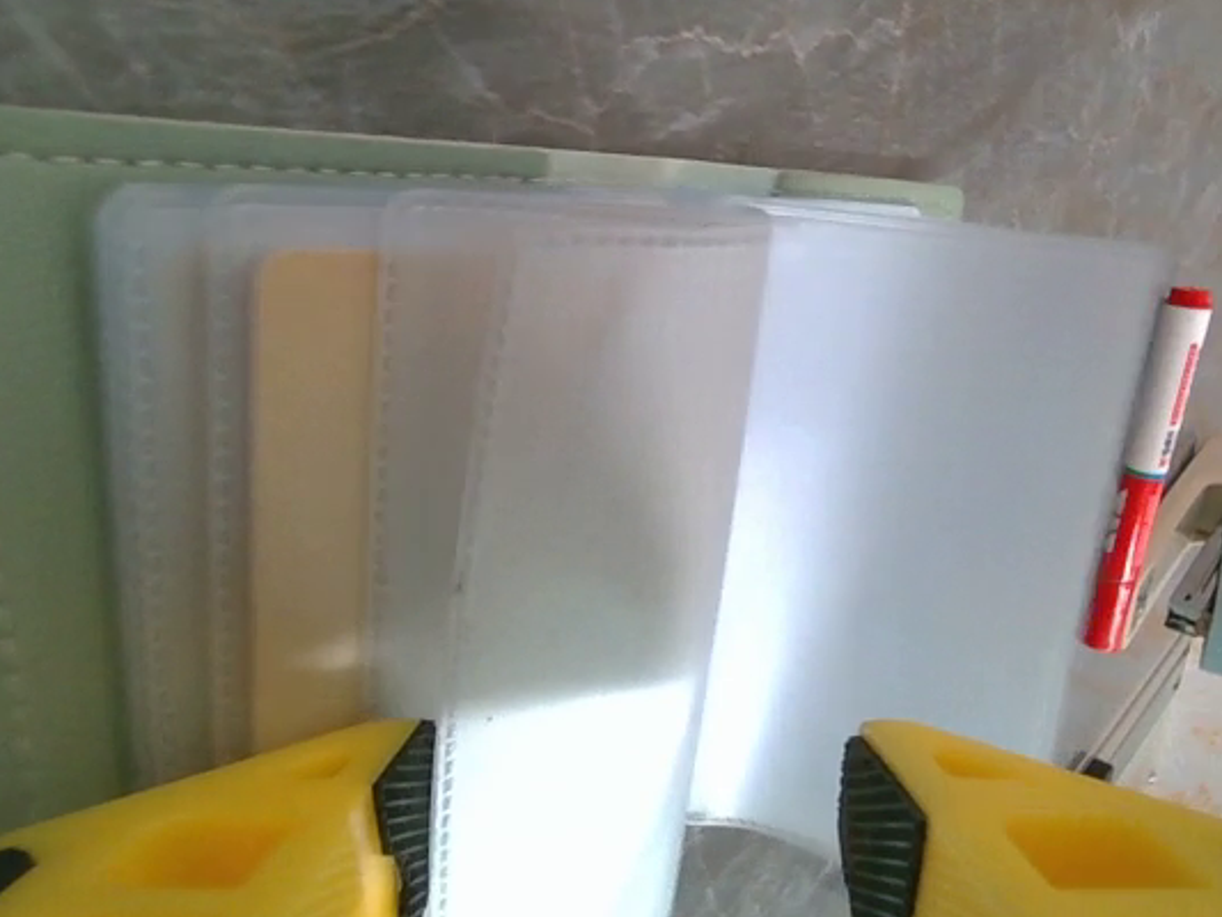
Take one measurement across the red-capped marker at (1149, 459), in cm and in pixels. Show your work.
Physical span ~ 14.5 cm
Endpoints: (1102, 650), (1191, 290)
Span in the image = sqrt((1191 - 1102)**2 + (650 - 290)**2) = 371 px
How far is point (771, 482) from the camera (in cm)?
13.5
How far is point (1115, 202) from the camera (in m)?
0.26
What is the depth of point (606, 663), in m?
0.10
